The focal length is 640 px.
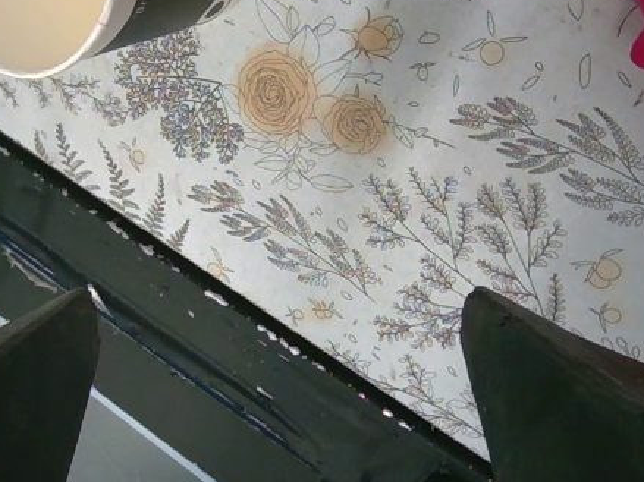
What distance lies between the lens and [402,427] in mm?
328

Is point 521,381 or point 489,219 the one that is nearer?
point 521,381

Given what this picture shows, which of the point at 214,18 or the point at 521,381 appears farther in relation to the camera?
the point at 214,18

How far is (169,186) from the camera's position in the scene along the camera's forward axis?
0.34m

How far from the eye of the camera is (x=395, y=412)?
33.0 cm

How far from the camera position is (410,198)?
0.29 metres

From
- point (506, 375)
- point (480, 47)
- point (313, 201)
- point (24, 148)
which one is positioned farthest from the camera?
point (24, 148)

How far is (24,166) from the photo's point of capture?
37.1 centimetres

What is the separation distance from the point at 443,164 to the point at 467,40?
0.171 ft

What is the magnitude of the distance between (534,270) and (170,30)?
17.9cm

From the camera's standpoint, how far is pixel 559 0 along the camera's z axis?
23.6cm

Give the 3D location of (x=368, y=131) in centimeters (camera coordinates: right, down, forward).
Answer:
(2.0, -4.9, 28.2)

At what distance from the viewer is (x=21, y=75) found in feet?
0.67

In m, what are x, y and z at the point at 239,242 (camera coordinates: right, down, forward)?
(-0.043, 0.001, 0.330)

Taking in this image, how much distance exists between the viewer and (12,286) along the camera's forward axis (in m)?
0.41

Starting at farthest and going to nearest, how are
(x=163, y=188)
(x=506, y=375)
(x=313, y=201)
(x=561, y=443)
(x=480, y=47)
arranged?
(x=163, y=188) → (x=313, y=201) → (x=480, y=47) → (x=506, y=375) → (x=561, y=443)

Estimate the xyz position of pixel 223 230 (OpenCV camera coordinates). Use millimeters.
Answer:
(-52, -5, 331)

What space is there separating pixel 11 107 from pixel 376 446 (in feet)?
0.93

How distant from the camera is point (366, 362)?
326mm

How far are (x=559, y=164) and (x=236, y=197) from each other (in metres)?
0.15

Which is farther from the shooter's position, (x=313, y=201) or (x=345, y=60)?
(x=313, y=201)

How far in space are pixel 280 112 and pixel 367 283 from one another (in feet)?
0.30

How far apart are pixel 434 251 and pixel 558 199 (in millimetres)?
57
